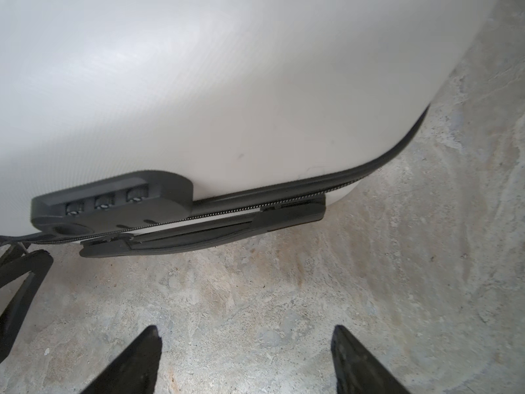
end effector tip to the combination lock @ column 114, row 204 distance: 7.6 cm
